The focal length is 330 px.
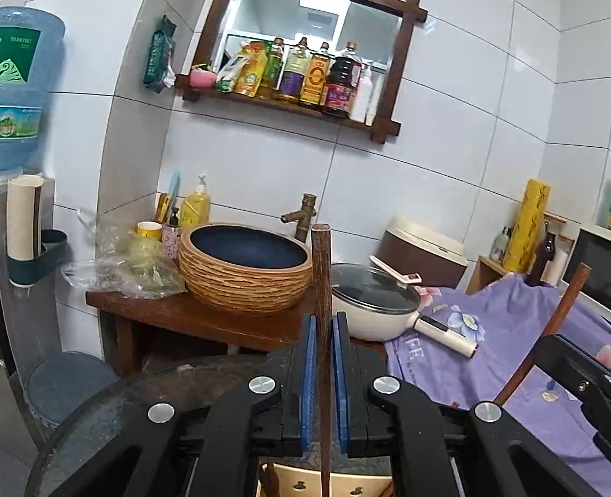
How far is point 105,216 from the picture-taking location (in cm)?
74.1

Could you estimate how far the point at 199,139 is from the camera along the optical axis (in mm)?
1051

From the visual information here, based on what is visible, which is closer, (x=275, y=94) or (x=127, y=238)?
(x=127, y=238)

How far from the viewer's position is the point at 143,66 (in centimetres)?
70.1

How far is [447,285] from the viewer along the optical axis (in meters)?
0.995

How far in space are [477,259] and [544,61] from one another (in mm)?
958

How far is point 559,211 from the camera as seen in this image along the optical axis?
38.68 inches

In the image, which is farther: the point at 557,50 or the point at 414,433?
the point at 557,50

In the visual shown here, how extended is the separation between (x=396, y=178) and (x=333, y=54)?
485mm

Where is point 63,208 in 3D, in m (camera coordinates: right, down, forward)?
(-0.652, -0.098, 0.696)

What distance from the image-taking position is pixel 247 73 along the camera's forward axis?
2.994 feet

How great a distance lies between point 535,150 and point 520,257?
0.491 meters

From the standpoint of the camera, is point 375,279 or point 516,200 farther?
point 516,200

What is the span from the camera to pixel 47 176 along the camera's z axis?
66.6 cm

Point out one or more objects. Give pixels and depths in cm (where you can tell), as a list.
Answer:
- dark round table (123, 407): 43.4 cm
- striped basin (244, 271): 73.3 cm
- dark wooden chopstick (321, 305)

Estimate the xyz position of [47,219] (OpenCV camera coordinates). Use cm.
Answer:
(-69.8, -6.9, 67.8)

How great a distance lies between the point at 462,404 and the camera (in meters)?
0.696

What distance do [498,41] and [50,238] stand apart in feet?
5.490
